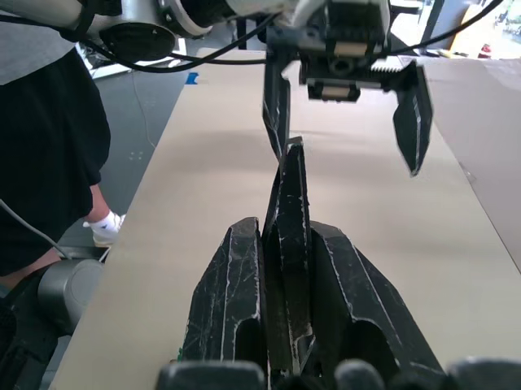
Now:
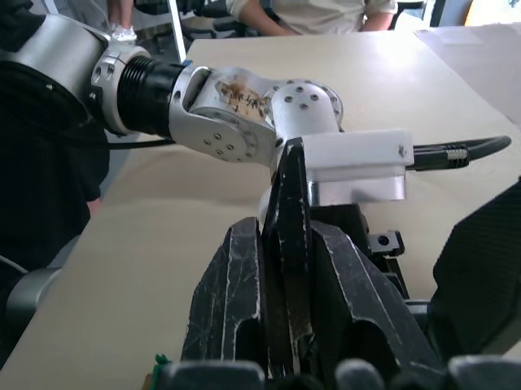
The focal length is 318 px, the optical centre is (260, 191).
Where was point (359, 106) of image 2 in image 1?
[345, 141]
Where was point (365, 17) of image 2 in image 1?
hidden
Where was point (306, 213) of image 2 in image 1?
on the gripper
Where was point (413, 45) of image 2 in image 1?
hidden
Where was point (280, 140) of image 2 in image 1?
hidden
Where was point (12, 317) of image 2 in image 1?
[43, 302]
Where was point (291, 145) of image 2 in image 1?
on the gripper
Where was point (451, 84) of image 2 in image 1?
hidden
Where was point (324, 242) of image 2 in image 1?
on the gripper
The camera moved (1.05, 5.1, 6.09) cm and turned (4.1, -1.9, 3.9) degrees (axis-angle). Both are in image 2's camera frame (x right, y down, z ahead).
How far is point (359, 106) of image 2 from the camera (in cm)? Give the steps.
Match in image 1: (345, 141)
Lens distortion: small
Without the rotation = (345, 141) rotated by (-4.1, 1.9, -3.9) degrees = (353, 158)
Disparity in y = 158 - 106 = 52 px
Pixels from centre = 158 - 191 = -33 px
Depth = (focal length * move down - pixels from centre * move ahead) / disparity = (318 * 5.1 - (-33) * 6.09) / 52 = (1621.8 - (-200.97)) / 52 = 1822.77 / 52 = 35.1 cm
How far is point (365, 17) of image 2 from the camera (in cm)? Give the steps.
Match in image 1: hidden, so can't triangulate
Depth by eye ~ 105.5 cm
